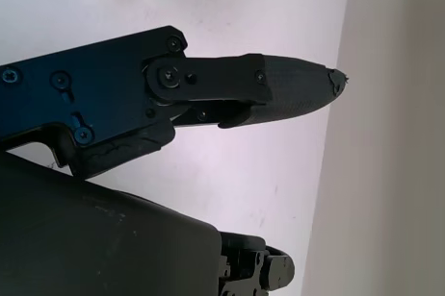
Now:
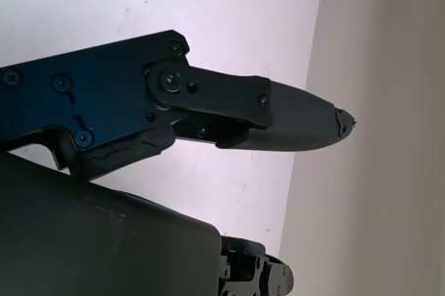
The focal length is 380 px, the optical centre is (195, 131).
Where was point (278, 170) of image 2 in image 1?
[300, 195]
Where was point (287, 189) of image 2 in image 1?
[310, 215]
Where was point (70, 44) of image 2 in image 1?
hidden
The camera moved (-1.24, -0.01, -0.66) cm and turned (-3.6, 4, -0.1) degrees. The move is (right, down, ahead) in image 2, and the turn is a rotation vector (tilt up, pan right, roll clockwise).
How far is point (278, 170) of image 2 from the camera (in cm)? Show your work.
Same point in image 1: (300, 195)
Lens distortion: small
Without the rotation = (300, 195) rotated by (3.6, -4, 0.1) degrees = (271, 170)
Parallax in x = 271 − 278 = -7 px, too small to triangulate
Depth by eye ≈ 60.4 cm
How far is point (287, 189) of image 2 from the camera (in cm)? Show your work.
Same point in image 1: (310, 215)
Lens distortion: small
Without the rotation = (310, 215) rotated by (3.6, -4, 0.1) degrees = (280, 189)
Parallax in x = 280 − 287 = -7 px, too small to triangulate
Depth by eye ≈ 66.6 cm
